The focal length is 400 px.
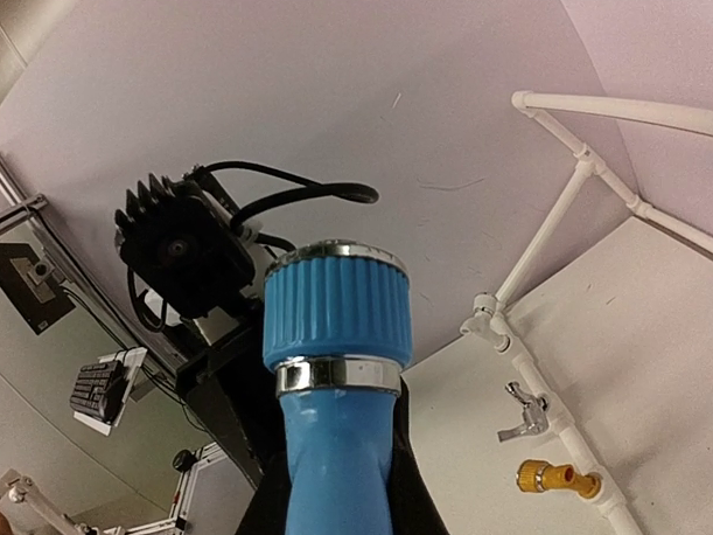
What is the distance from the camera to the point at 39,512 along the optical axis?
0.671m

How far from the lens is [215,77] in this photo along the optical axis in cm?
58.3

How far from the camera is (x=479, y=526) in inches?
17.93

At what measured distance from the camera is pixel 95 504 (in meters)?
1.540

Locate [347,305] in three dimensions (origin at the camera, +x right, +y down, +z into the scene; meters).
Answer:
(-0.002, 0.008, 0.085)

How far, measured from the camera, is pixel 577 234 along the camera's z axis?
74.0cm

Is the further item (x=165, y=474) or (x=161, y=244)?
(x=165, y=474)

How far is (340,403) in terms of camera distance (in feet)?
0.252

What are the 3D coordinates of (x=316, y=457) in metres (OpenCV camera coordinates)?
(-0.007, 0.036, 0.070)

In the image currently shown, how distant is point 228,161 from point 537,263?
2.023ft

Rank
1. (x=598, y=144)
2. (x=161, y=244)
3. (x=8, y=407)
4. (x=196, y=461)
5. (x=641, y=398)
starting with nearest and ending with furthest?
1. (x=161, y=244)
2. (x=641, y=398)
3. (x=598, y=144)
4. (x=196, y=461)
5. (x=8, y=407)

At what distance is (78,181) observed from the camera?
622mm

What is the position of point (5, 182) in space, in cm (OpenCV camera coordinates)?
(-70.6, -17.0, 58.0)

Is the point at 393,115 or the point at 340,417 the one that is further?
the point at 393,115

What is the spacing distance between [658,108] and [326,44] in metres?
0.490

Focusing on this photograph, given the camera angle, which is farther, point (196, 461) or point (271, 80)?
point (196, 461)

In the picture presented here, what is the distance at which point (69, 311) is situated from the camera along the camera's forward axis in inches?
26.63

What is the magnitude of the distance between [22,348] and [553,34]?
1.929m

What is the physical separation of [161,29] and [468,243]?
673 millimetres

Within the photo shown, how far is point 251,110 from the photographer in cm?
61.3

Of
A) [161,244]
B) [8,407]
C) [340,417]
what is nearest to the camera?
[340,417]

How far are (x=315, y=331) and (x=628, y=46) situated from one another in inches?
27.93

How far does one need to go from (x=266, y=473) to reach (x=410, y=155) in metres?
0.641
